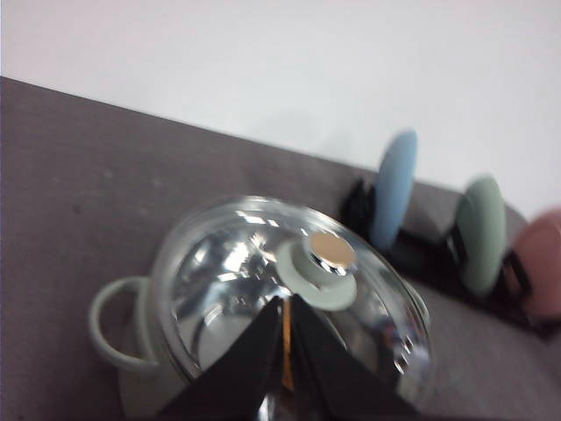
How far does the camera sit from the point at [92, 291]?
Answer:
42.3 cm
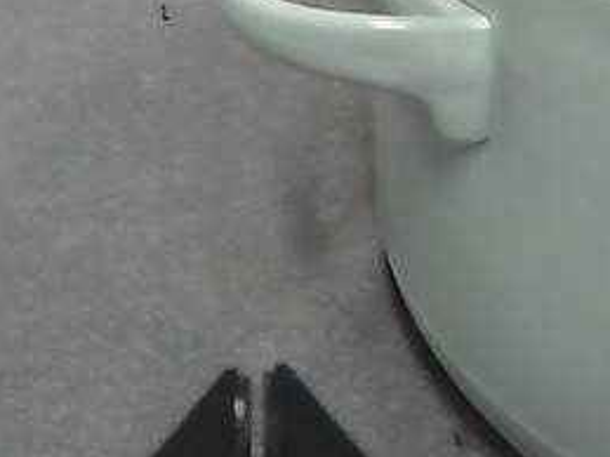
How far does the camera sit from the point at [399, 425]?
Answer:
27.6 cm
